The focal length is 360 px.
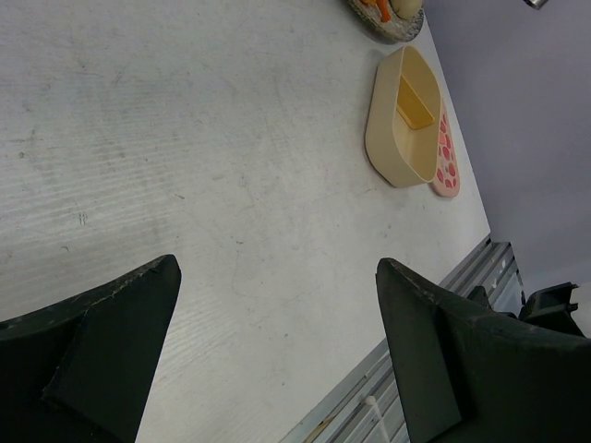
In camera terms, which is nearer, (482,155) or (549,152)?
(549,152)

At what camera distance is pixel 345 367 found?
343mm

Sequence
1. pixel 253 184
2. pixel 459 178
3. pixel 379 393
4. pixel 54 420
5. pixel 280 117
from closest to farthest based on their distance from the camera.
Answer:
1. pixel 54 420
2. pixel 253 184
3. pixel 280 117
4. pixel 379 393
5. pixel 459 178

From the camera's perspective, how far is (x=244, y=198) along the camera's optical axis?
295 mm

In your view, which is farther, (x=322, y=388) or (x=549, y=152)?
(x=549, y=152)

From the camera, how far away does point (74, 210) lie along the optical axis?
0.209 meters

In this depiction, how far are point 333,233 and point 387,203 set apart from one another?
113 millimetres

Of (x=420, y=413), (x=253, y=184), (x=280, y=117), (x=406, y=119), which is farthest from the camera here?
(x=406, y=119)

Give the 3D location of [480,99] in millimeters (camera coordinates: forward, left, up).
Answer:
(663, -354, 232)

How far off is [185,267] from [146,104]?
0.381 feet

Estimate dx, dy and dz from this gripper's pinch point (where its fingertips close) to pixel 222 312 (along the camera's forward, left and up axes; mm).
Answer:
(114, 43, -47)

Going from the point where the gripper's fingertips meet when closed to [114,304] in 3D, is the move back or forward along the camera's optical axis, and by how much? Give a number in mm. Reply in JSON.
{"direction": "back", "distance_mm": 52}

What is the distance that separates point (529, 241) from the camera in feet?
2.258

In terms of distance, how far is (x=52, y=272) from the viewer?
19.7 centimetres

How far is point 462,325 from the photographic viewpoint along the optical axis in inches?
3.08

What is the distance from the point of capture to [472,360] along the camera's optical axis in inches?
2.81

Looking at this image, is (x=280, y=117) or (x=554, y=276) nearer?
(x=280, y=117)

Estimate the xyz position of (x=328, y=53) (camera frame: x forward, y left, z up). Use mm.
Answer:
(412, -45, 197)

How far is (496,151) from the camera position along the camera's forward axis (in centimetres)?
67.3

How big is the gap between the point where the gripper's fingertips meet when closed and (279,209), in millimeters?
172

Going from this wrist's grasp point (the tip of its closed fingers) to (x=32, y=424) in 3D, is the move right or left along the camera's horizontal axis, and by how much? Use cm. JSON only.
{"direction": "left", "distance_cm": 4.5}

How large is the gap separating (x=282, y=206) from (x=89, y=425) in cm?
24.9

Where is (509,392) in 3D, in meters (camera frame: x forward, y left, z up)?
(0.060, -0.037, -0.028)

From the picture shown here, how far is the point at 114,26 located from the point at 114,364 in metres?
0.238

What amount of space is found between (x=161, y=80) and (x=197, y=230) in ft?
0.368

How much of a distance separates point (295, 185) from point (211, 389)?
0.607ft

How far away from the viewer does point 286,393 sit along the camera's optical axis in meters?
0.291
